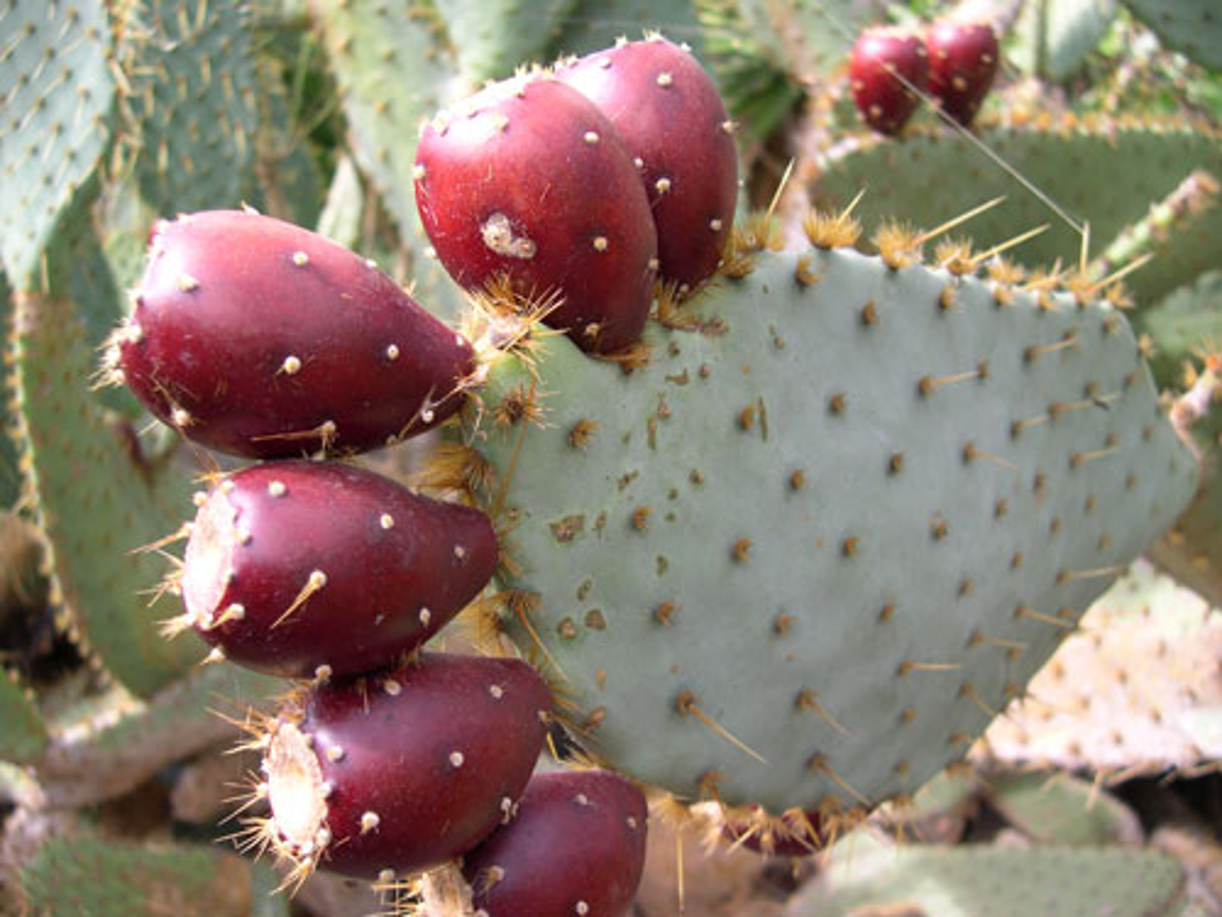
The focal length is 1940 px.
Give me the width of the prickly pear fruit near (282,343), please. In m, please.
Probably around 0.055 meters.
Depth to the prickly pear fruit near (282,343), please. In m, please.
0.457 meters.
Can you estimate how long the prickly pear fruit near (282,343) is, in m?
Approximately 0.079 meters.
